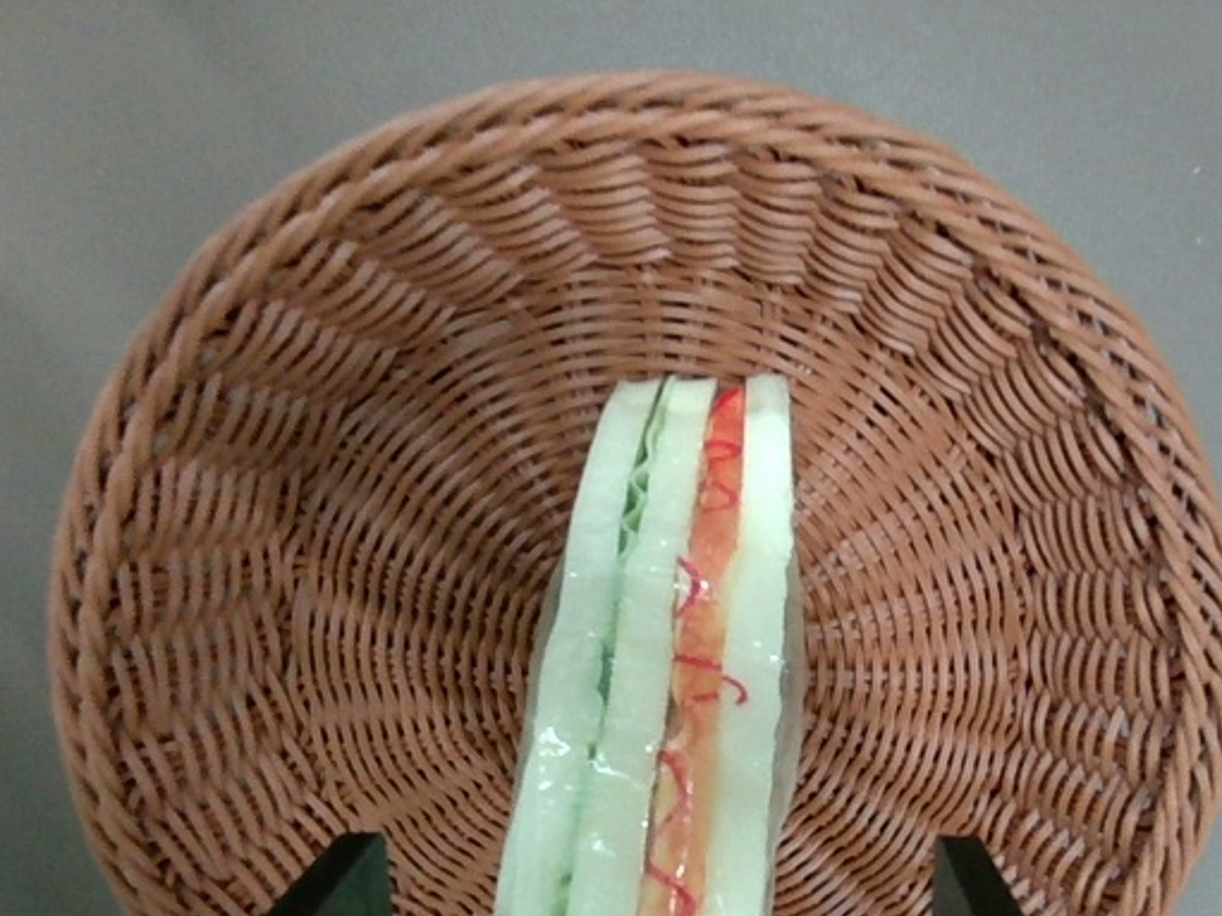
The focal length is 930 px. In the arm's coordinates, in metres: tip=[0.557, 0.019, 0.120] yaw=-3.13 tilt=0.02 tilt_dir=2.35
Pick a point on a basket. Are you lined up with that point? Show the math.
Basket: pixel (276, 544)
Spot straight below the gripper: (672, 826)
Gap right in the picture ≈ -0.117 m
Gap up in the picture ≈ 0.038 m
Picture right, in the arm's axes = (cos(yaw), sin(yaw)) = (cos(-3.13), sin(-3.13)) = (-1.000, -0.012)
Picture up, in the arm's axes = (-sin(yaw), cos(yaw)) = (0.012, -1.000)
Move = gap right * picture right + gap up * picture up = -0.117 * (-1.000, -0.012) + 0.038 * (0.012, -1.000) = (0.117, -0.037) m
Goal = tip + move = (0.557, 0.019) + (0.117, -0.037) = (0.674, -0.018) m
Distance to move = sqrt(0.117^2 + (-0.037)^2) = 0.123 m
Lined up (within 0.02 m)? 0.123 >= 0.02, so no
